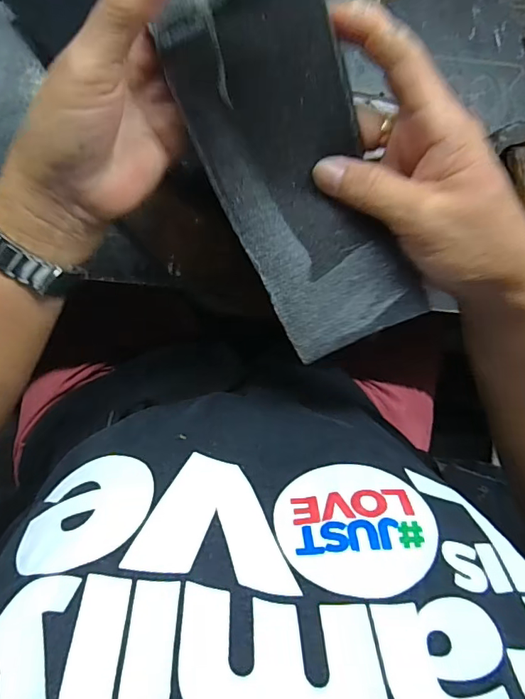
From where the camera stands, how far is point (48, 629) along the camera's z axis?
6.64 inches

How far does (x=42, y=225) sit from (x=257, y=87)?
4.77 inches

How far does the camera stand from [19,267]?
0.222 metres

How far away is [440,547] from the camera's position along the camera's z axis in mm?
218

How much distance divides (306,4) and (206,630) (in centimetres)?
25.3

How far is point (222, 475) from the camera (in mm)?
238

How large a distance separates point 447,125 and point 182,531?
0.211 m

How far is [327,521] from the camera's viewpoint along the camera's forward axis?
0.229 meters

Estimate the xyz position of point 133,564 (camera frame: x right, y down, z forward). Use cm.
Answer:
(-5.0, 8.2, 18.8)

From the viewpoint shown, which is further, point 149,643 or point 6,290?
point 6,290

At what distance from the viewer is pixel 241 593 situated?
0.638 feet

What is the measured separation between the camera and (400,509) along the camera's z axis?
233 millimetres

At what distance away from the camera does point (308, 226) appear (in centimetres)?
24.9

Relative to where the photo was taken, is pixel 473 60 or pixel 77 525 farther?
pixel 473 60

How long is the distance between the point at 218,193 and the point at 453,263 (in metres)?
0.119

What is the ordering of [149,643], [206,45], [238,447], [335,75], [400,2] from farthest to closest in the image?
[400,2], [238,447], [335,75], [206,45], [149,643]

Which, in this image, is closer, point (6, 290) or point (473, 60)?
point (6, 290)

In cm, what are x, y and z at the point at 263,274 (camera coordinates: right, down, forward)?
(0.0, -4.1, 25.1)

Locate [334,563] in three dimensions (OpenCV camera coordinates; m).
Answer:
(0.029, 0.089, 0.215)

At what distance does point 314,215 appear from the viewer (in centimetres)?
24.9

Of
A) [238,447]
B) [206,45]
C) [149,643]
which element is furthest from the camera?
[238,447]

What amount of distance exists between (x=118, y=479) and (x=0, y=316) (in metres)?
0.100

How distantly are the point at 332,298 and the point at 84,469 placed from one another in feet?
0.495
